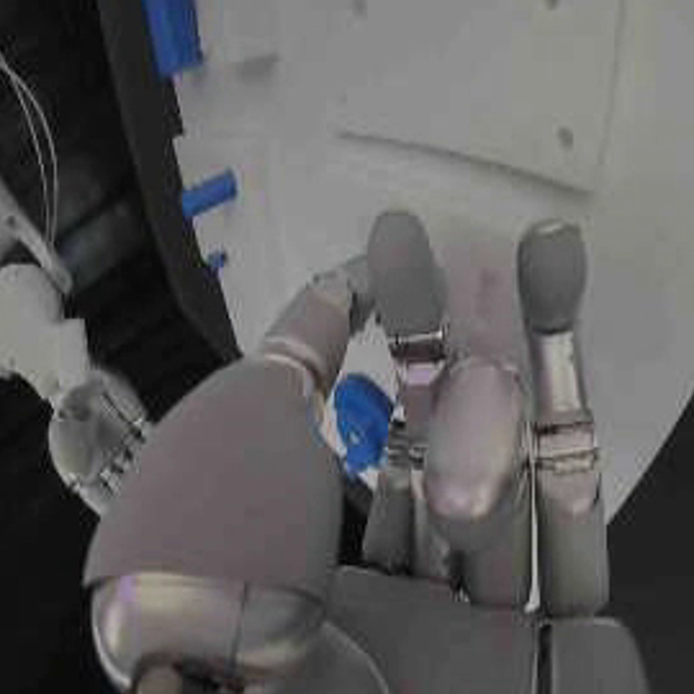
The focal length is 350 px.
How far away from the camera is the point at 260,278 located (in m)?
0.26

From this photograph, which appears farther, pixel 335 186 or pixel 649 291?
pixel 335 186

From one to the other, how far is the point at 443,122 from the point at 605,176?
0.175ft

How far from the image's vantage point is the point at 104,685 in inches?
18.68

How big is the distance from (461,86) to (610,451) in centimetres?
11.8

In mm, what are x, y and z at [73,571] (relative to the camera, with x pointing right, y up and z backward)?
(-672, -430, -630)

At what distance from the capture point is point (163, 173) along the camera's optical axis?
0.38m

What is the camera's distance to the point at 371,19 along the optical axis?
10.7cm

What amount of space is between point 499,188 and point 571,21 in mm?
50

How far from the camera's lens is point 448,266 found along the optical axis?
13.1 cm

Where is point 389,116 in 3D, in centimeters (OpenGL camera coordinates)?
(1.6, 6.9, -12.1)

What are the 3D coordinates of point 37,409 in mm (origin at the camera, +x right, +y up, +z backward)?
(-1112, -165, -960)

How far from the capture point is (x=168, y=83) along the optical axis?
0.27 metres

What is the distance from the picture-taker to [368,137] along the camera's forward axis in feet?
0.46

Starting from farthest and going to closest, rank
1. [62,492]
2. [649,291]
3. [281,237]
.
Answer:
[62,492]
[281,237]
[649,291]

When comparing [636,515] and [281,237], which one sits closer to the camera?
[636,515]

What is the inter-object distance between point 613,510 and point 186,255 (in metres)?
0.49

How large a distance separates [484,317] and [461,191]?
0.127ft

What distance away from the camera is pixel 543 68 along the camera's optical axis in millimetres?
76

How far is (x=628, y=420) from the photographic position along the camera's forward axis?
10.0 cm

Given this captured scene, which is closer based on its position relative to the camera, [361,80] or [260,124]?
[361,80]

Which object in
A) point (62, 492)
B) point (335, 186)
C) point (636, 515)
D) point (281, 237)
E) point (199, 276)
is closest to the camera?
point (636, 515)

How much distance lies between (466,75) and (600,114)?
1.63 inches
